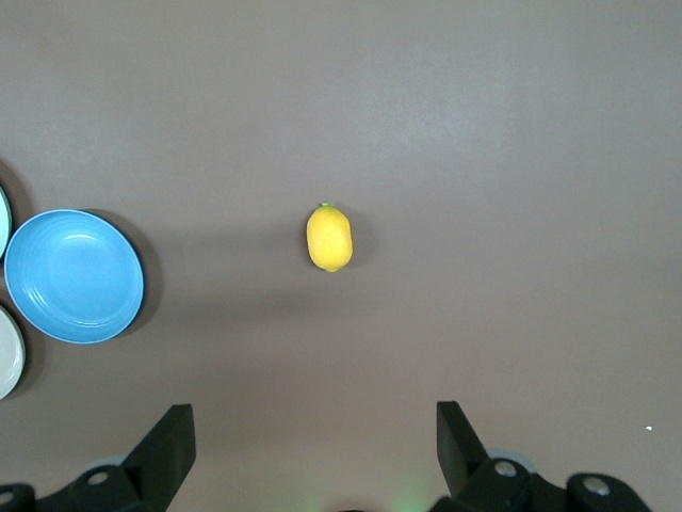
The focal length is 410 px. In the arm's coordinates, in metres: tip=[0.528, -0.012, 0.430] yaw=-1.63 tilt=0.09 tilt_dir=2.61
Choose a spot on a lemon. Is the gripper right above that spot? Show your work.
Lemon: at (330, 242)
Going straight down, the gripper lands at: (344, 244)
Offset right in the picture ≈ -0.017 m
Offset up in the picture ≈ 0.003 m
Picture right, in the arm's axes = (cos(yaw), sin(yaw)) = (cos(-1.63), sin(-1.63)) = (-0.059, -0.998)
Picture up, in the arm's axes = (-sin(yaw), cos(yaw)) = (0.998, -0.059)
Move = offset right × picture right + offset up × picture up = -0.017 × (-0.059, -0.998) + 0.003 × (0.998, -0.059) = (0.004, 0.017) m
Target = tip + move = (0.528, -0.012) + (0.004, 0.017) = (0.532, 0.005) m
Distance to move = √(0.004² + 0.017²) = 0.017 m
Lined up (within 0.02 m)? 0.017 < 0.02, so yes
